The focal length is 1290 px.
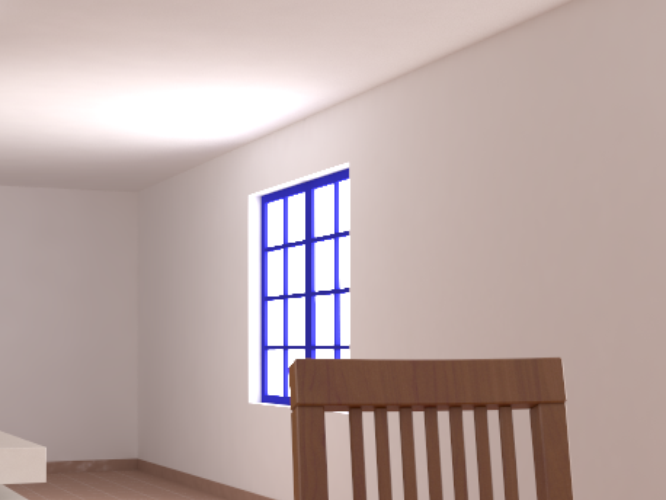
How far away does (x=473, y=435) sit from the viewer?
5964 millimetres

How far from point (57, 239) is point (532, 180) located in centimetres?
671

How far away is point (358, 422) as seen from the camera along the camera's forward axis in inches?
58.6

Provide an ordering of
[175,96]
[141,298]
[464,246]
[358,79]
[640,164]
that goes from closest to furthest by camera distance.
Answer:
1. [640,164]
2. [464,246]
3. [358,79]
4. [175,96]
5. [141,298]

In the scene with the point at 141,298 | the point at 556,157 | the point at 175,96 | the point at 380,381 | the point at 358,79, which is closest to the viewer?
the point at 380,381

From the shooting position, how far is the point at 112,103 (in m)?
7.56

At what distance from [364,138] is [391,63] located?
0.79 meters

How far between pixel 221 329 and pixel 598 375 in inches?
187

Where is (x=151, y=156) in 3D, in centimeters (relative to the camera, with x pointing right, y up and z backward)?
(-133, 68, -956)

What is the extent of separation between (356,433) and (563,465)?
252mm

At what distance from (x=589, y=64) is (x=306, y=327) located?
3.42 meters

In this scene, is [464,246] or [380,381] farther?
[464,246]

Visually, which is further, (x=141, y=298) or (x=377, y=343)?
(x=141, y=298)

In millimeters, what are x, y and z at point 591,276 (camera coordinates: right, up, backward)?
(1031, -108, -5138)

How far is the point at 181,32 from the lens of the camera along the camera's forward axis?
5.89m

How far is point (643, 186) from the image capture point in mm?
4852

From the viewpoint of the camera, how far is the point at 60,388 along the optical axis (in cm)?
1133

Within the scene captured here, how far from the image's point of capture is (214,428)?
31.2ft

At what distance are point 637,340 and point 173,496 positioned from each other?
209 inches

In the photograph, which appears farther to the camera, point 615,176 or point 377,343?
point 377,343

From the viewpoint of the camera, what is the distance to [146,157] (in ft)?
31.6

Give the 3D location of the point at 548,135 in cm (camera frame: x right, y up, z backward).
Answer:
(91, 48, -547)

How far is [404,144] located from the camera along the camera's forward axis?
6734 millimetres
